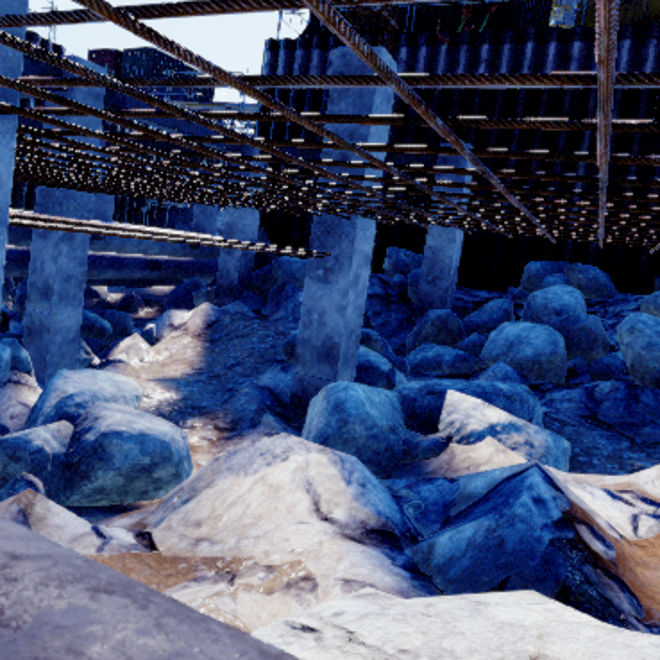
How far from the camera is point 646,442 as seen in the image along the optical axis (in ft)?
21.1

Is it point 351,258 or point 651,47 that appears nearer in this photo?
point 351,258

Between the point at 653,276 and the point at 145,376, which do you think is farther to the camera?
the point at 653,276

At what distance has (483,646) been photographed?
1.25 m

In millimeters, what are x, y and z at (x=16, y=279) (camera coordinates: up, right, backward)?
(1133, -6774, -12375)

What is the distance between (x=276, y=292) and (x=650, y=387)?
813 cm

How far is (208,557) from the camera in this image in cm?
299

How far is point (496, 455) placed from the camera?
4.42 metres

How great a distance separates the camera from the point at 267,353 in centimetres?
987

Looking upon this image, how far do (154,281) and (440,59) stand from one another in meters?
9.63

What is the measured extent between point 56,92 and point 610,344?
10.1m

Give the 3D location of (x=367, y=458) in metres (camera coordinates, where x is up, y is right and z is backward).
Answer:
(-1.03, 0.31, -4.77)

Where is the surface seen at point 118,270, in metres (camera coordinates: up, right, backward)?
(1.46, -5.02, -13.56)

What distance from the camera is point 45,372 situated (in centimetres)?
920

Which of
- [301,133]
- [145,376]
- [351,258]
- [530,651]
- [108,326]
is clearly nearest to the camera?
[530,651]

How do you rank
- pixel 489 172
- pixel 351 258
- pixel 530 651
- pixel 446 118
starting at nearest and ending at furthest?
pixel 530 651 < pixel 446 118 < pixel 489 172 < pixel 351 258

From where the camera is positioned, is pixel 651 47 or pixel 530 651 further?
pixel 651 47

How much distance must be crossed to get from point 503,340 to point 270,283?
6.62 meters

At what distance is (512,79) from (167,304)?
47.7ft

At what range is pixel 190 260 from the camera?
15.9m

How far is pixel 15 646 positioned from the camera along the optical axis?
512 mm

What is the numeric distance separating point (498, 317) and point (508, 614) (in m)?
9.54

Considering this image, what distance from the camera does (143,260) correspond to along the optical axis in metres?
14.3
